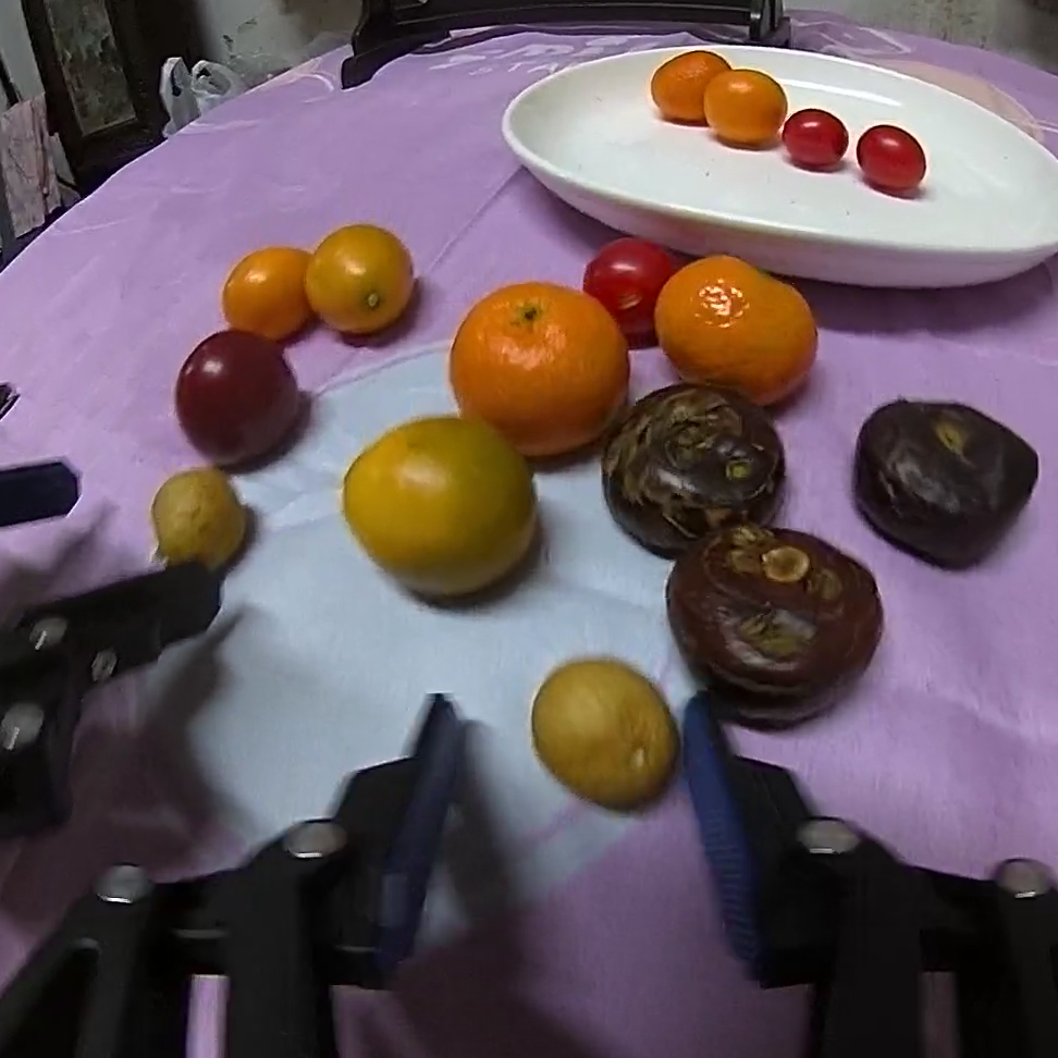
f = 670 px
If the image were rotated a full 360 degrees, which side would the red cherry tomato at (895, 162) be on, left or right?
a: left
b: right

b

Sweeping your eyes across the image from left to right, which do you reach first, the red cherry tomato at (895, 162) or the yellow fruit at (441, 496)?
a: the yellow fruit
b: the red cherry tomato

a

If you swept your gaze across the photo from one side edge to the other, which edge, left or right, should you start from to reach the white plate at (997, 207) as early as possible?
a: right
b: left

a

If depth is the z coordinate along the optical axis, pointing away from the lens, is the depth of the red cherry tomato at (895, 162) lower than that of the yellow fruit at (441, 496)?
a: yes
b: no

b

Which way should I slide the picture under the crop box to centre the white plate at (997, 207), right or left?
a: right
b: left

b

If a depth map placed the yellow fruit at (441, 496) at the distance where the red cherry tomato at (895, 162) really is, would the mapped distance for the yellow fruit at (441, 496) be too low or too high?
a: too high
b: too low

a

